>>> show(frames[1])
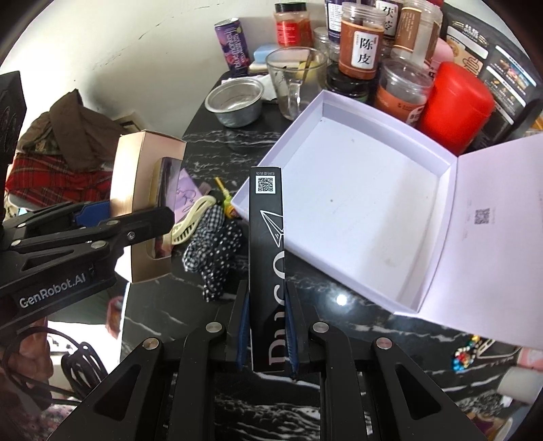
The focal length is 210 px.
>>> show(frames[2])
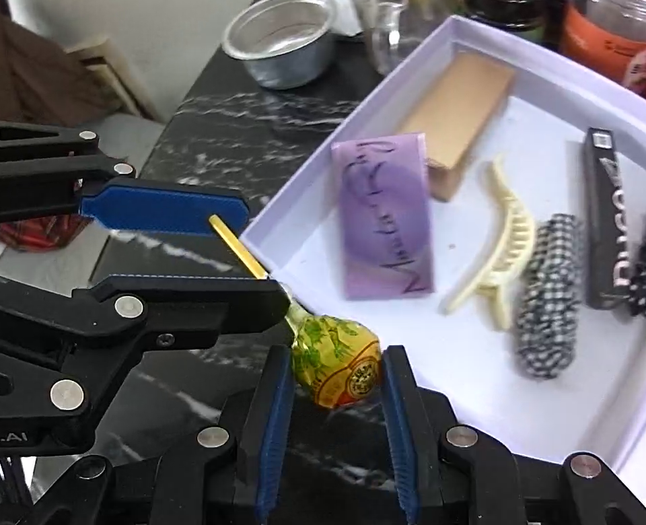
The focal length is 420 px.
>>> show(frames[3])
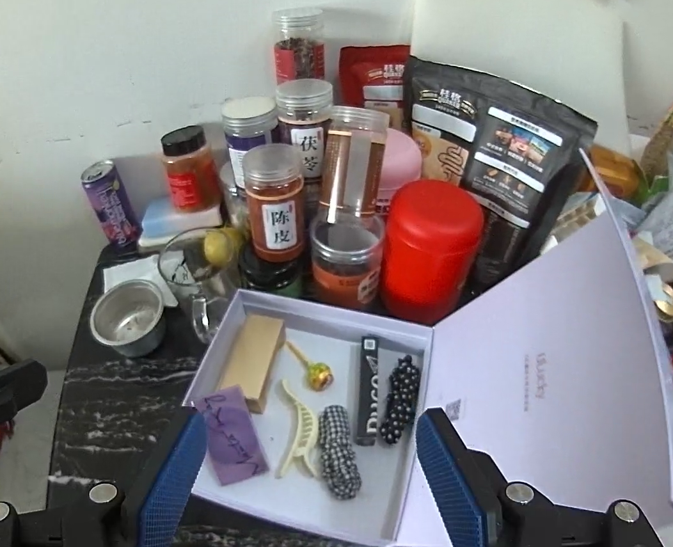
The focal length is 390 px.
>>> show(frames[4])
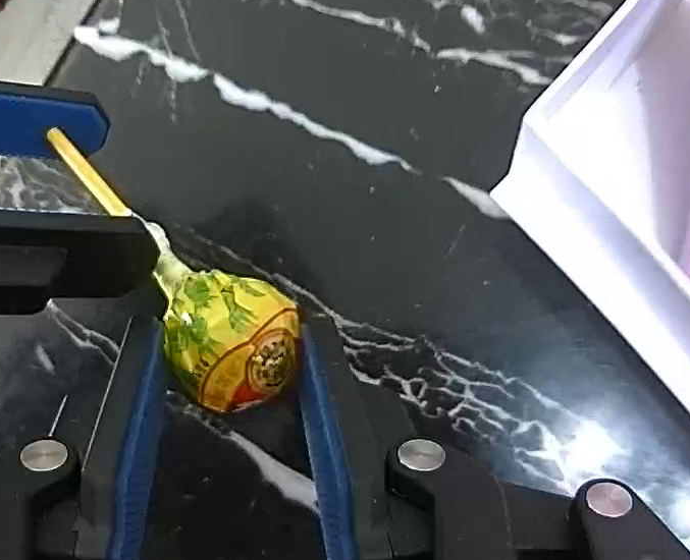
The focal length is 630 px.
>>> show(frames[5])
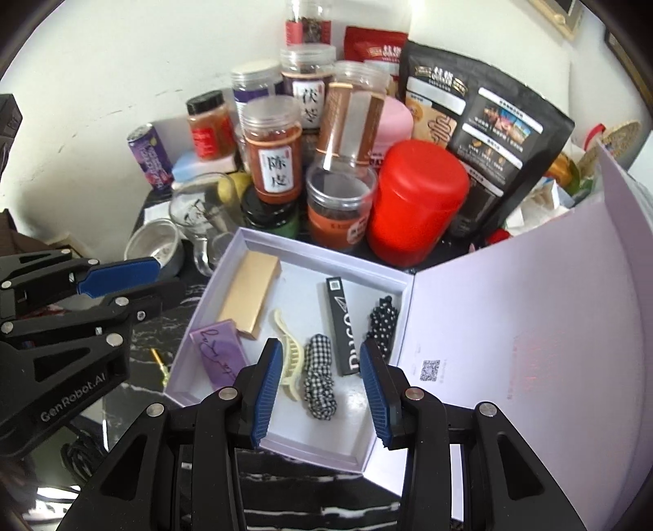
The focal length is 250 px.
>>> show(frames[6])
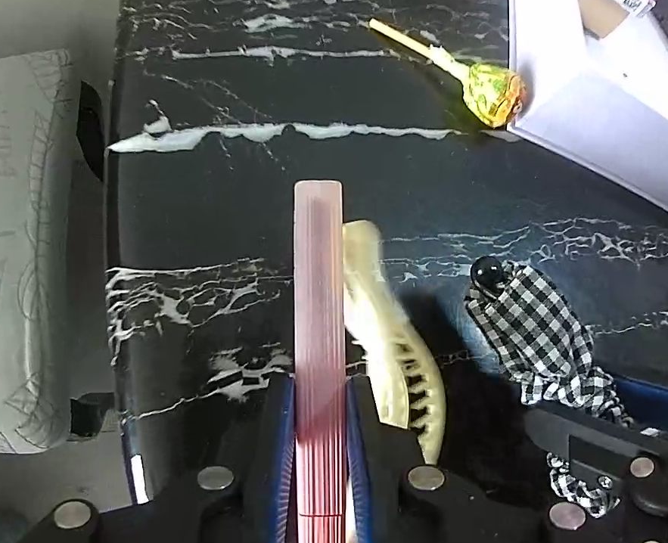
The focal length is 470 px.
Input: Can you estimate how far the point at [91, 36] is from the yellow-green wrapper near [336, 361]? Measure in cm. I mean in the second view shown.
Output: I get 90.5 centimeters.
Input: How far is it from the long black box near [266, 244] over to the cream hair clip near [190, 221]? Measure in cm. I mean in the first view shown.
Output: roughly 16.5 centimeters
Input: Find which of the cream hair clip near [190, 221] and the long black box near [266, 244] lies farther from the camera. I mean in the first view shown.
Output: The more distant is the cream hair clip.
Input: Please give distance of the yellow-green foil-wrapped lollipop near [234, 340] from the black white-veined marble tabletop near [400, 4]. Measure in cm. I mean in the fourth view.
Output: It comes to 13.6 centimeters.
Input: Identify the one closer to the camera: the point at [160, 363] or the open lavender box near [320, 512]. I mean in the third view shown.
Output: The open lavender box near [320, 512] sits closer.
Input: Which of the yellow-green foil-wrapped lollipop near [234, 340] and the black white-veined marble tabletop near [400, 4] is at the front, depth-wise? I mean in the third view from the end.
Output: The closer one is the yellow-green foil-wrapped lollipop.
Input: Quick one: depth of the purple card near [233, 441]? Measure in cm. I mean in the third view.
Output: It's about 33.7 centimeters away.
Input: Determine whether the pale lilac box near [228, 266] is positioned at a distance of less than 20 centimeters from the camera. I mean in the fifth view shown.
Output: No
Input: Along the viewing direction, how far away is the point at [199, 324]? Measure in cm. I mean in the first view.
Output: 23.5 centimeters, roughly.
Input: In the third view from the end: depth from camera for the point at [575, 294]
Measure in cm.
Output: I'd estimate 17.0 centimeters.
